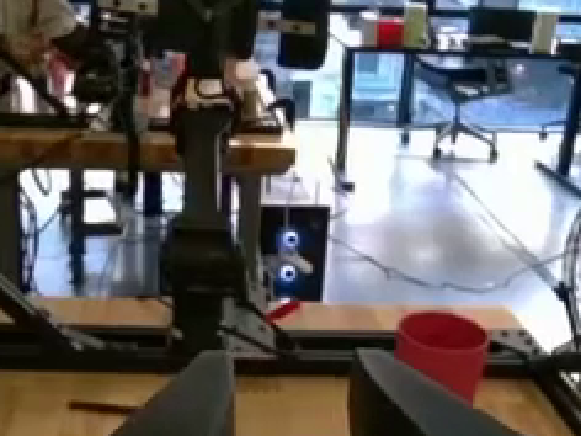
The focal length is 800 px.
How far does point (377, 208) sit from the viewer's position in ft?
13.488

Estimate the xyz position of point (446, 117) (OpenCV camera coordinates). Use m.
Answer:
(0.904, -0.586, 4.804)

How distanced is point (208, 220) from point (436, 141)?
13.596 feet

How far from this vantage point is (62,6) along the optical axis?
201.6 centimetres

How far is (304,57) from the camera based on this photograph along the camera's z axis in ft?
2.108

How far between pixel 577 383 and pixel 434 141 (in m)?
4.106

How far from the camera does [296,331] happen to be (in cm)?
91.0

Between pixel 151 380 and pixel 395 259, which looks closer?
pixel 151 380

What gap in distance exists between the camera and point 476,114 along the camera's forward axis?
487.4 cm

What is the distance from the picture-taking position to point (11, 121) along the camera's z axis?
5.995 feet

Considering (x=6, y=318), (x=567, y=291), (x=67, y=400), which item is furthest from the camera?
(x=567, y=291)

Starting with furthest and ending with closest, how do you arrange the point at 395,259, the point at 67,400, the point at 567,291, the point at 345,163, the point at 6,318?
the point at 345,163 > the point at 395,259 > the point at 567,291 > the point at 6,318 > the point at 67,400

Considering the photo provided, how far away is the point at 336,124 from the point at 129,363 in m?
3.670

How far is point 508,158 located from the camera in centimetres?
513.1

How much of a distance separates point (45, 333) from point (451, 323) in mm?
406

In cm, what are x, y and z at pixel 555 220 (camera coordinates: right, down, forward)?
(130.0, 1.6, 407.0)

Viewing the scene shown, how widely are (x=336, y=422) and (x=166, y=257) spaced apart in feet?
0.761

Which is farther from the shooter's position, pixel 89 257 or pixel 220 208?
pixel 89 257

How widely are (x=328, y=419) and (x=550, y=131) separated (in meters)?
4.476

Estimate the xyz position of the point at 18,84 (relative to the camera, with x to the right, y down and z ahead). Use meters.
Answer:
(-0.690, -0.336, 2.003)

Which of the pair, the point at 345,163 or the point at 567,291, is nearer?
the point at 567,291

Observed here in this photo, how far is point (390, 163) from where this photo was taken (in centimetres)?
490.9

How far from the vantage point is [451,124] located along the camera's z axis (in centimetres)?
478.8
